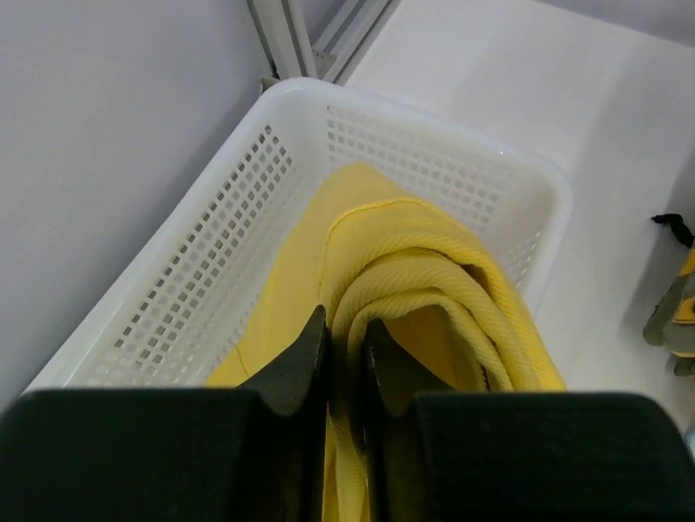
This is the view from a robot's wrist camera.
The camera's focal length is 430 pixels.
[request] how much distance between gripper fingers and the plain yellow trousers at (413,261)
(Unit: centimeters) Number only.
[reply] 3.7
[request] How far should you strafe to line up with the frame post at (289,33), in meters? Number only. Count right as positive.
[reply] -0.050
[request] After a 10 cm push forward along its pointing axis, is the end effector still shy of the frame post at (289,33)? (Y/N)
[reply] Y.
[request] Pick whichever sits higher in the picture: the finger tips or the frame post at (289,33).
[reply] The frame post at (289,33).
